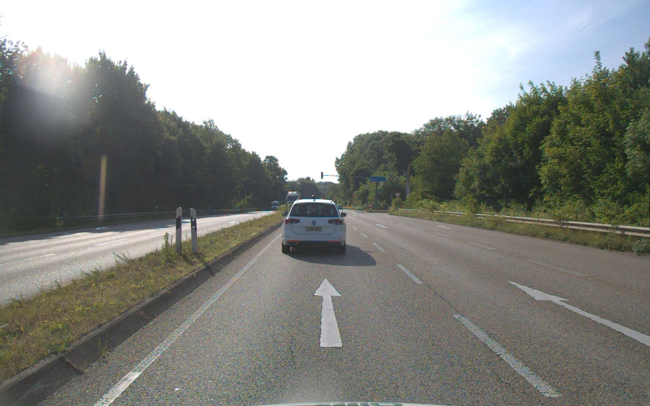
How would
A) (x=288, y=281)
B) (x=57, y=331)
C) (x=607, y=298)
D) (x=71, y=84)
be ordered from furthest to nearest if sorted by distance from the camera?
(x=71, y=84)
(x=288, y=281)
(x=607, y=298)
(x=57, y=331)

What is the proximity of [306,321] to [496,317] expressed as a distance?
98.3 inches

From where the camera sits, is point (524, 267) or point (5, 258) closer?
point (524, 267)

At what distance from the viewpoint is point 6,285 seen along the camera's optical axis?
9.46 m

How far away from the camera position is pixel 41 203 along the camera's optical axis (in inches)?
1448

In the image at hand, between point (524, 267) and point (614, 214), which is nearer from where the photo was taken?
point (524, 267)

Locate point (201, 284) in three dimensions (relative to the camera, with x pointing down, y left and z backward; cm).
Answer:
(141, 226, -957)

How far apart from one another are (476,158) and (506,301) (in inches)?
1418

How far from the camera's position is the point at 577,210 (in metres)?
24.1

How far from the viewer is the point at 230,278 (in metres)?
10.4

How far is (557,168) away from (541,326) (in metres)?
22.8

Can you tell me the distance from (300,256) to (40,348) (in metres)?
9.44

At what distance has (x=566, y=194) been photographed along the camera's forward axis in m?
26.5

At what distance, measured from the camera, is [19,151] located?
1463 inches

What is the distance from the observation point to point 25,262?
44.5 feet

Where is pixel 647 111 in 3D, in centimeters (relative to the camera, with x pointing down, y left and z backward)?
(-326, -1223, -2106)

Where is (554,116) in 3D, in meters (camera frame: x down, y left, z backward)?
(-4.59, -12.98, -31.67)

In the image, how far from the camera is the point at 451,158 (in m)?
77.8

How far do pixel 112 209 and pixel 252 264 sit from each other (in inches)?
1561

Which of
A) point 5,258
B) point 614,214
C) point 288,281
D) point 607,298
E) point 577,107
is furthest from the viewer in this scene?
point 577,107

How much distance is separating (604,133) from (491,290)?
2001cm

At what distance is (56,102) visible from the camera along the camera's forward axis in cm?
3738

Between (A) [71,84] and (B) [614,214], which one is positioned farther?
(A) [71,84]
